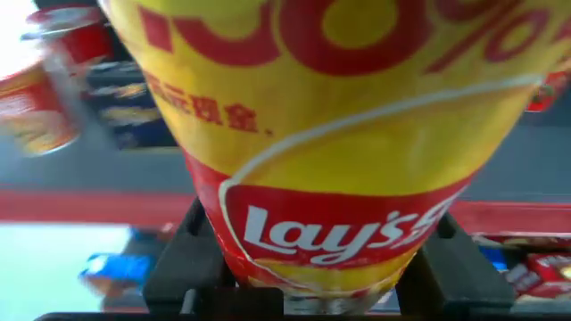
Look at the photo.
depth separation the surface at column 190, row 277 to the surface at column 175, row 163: 10.7in.
